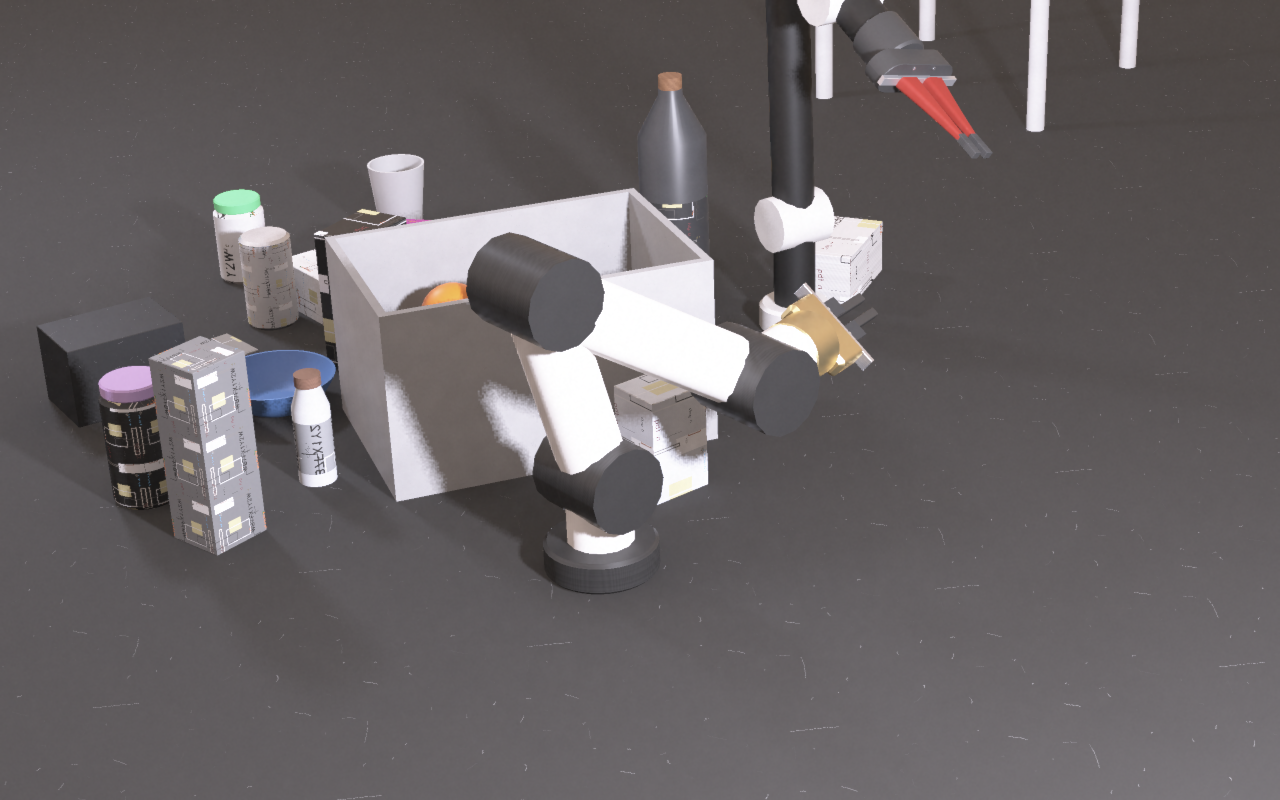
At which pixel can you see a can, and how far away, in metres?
(268, 278), 2.841 metres

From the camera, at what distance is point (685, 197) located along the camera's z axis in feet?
9.17

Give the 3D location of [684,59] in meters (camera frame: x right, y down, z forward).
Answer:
(0.079, -0.603, 3.916)

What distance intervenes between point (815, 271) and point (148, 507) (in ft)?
2.91

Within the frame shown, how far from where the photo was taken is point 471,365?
2393 mm

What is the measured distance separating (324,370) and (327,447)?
247 millimetres

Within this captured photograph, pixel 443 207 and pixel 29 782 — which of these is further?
pixel 443 207

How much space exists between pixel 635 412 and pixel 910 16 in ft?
6.41

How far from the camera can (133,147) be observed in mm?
3585

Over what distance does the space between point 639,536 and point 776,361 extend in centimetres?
24.2

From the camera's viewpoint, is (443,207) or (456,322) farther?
(443,207)

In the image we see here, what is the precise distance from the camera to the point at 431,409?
2.40 m

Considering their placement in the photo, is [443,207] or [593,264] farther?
[443,207]

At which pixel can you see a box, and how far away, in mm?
(665, 430), 2368 mm

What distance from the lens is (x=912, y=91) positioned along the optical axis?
7.920ft

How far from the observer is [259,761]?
78.02 inches

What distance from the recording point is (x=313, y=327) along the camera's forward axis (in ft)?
9.45

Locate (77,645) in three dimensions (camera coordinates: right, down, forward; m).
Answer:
(-0.554, 0.242, 2.176)

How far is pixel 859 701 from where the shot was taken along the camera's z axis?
2.03m
